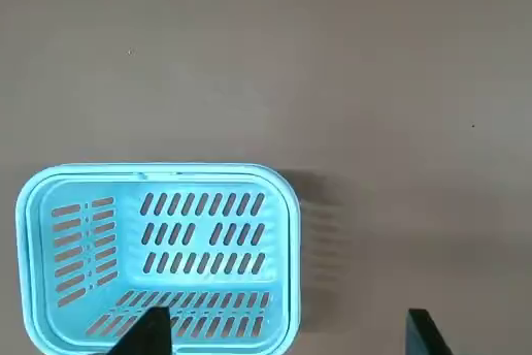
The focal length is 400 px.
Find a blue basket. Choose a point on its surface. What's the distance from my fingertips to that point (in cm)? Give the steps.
Where the fingertips would meet: pixel (290, 315), depth ≈ 15.6 cm
Blue basket: pixel (119, 240), depth ≈ 61.9 cm
Forward = object depth - fingertip depth = 61.9 - 15.6 = 46.3 cm
Right of the fingertips ≈ -29.2 cm
Down from the fingertips ≈ 3.6 cm
Total distance = √(forward² + right² + down²) = √(46.3² + (-29.2)² + 3.6²) = 54.9 cm
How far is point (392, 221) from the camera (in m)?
0.624
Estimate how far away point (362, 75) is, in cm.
60.3
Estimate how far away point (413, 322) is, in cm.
12.9
